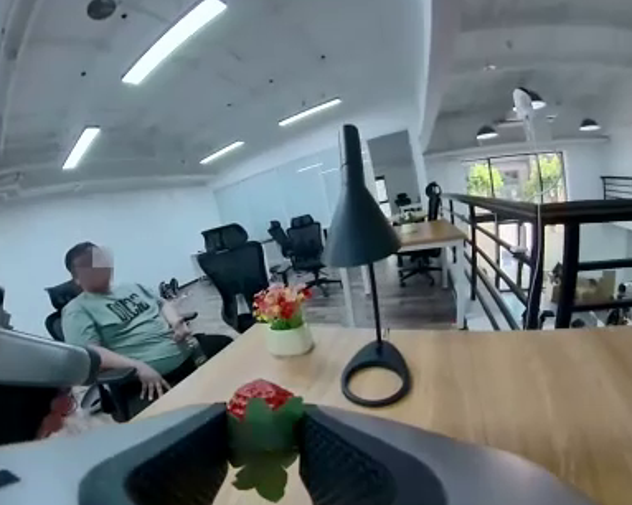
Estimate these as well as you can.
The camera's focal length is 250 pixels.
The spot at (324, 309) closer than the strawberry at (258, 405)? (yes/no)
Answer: No.
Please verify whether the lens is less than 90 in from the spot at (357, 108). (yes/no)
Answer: No.
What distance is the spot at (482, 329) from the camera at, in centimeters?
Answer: 156.8 cm.
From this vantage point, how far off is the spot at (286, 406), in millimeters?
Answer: 88 mm.
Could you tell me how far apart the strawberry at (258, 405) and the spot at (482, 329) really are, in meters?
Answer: 1.955 m.
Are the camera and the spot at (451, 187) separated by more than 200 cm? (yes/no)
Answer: Yes.
